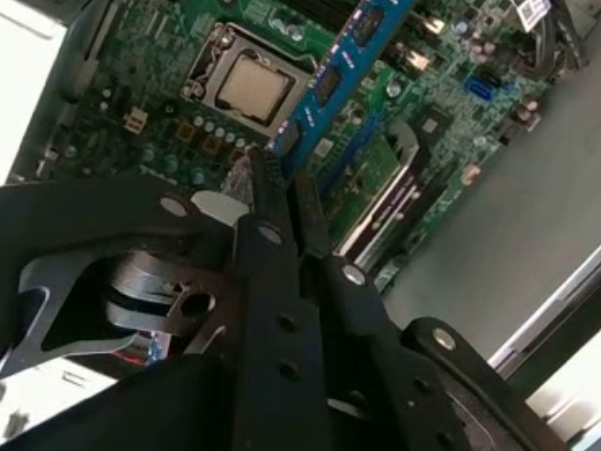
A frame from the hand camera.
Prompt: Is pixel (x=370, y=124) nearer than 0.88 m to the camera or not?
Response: Yes.

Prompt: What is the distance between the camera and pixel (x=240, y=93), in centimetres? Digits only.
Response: 38.6

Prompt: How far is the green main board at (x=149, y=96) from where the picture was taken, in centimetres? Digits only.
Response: 38.7

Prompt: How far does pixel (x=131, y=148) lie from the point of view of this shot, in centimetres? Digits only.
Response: 40.3

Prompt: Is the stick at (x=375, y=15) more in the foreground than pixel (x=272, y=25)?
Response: Yes.

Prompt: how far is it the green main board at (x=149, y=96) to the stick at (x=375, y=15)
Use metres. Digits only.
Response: 0.254

